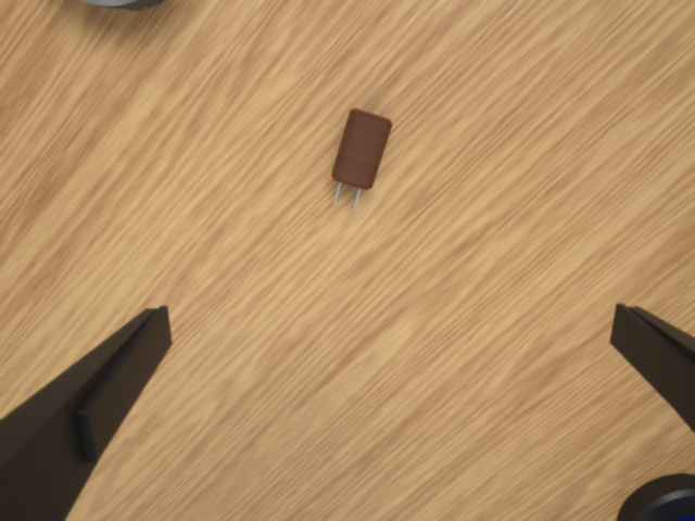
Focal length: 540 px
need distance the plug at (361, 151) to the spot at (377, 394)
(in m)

0.183 m

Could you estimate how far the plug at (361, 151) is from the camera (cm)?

32.3 cm

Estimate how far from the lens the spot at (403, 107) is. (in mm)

335 mm

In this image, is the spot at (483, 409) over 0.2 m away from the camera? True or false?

true

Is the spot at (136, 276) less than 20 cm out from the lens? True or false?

false

